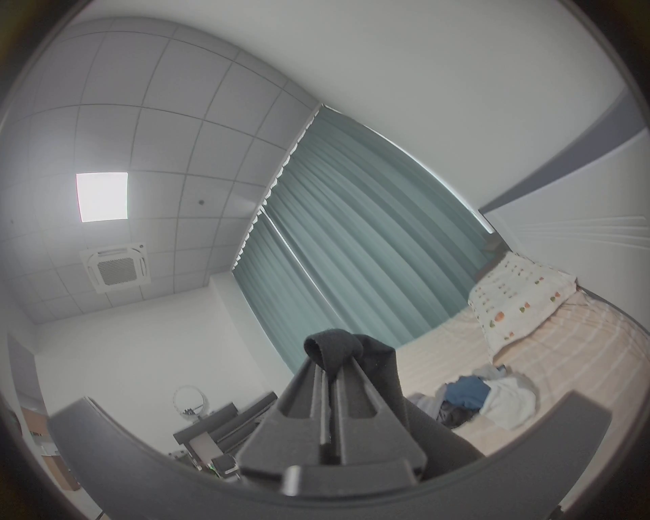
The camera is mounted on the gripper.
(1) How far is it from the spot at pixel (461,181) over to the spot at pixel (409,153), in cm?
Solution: 63.7 cm.
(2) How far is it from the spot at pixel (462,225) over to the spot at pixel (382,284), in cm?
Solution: 89.5 cm.
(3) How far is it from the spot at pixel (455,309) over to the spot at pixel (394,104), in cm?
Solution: 157.9 cm.
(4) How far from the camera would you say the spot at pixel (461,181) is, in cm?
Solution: 83.5 cm.
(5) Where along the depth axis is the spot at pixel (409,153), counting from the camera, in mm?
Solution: 1277 mm.
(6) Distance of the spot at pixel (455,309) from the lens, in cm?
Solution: 129.0 cm.
